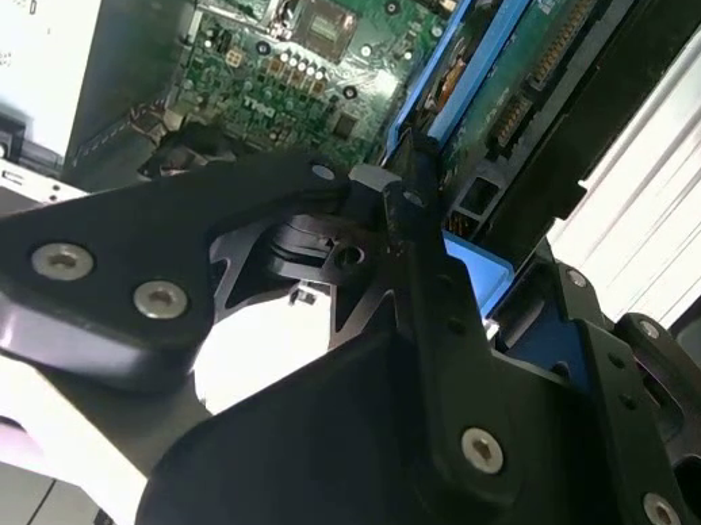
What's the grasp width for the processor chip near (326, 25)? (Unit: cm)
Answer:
about 4 centimeters
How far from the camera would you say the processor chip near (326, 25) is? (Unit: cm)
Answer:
about 41 centimeters
